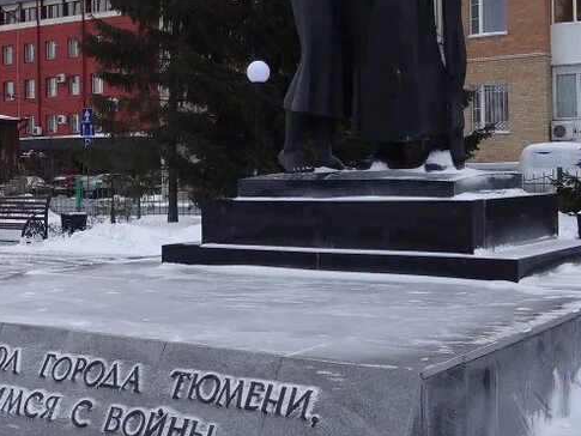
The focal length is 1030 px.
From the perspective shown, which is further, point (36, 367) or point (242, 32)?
point (242, 32)

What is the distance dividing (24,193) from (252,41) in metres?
12.8

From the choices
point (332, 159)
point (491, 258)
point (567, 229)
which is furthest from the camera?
point (567, 229)

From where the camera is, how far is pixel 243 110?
20.3 metres

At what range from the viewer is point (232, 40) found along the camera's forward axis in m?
21.5

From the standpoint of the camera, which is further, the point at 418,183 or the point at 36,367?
the point at 418,183

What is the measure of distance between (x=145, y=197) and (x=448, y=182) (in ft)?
74.6

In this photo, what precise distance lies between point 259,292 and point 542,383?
6.45ft

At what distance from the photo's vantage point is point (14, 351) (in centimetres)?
464

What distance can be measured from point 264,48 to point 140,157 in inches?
185

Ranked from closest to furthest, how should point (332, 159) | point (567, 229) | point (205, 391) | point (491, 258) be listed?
point (205, 391) < point (491, 258) < point (332, 159) < point (567, 229)

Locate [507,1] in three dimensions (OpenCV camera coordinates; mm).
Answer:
(6246, -6276, 30148)

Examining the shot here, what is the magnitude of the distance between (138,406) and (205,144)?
53.9ft

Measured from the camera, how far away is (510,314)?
5036 millimetres

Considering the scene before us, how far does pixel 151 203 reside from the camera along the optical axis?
2902 centimetres

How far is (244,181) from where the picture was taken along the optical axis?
7807 millimetres

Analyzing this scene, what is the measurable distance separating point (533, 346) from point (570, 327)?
1.75ft

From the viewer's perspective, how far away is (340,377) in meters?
3.69

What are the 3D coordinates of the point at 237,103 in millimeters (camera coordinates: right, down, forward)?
(-1044, -2250, 20146)

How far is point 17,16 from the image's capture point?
7323 cm

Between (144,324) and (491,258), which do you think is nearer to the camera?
(144,324)

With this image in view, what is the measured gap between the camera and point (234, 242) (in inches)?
301

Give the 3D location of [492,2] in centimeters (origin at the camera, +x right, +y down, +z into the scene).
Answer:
(590, -632, 3048)
